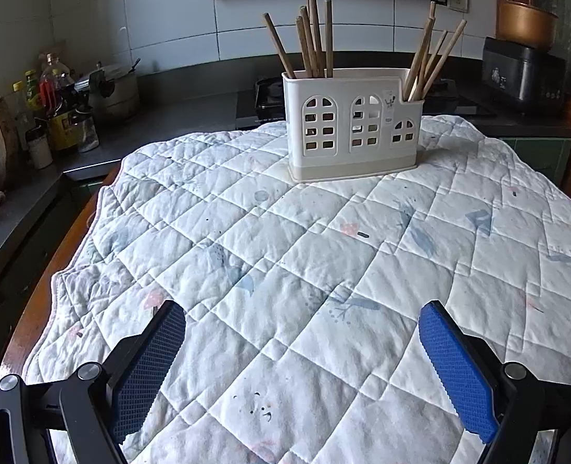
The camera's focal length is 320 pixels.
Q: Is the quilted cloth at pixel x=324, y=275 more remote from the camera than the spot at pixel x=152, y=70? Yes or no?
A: no
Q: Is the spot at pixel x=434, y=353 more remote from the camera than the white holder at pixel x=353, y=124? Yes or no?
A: no
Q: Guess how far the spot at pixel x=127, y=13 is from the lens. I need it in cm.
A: 84.8 cm
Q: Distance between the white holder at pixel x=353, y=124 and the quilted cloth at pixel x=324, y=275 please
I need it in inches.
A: 8.3 in
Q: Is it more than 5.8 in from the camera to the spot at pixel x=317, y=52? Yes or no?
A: yes
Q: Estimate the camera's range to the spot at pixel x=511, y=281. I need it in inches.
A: 10.1 in
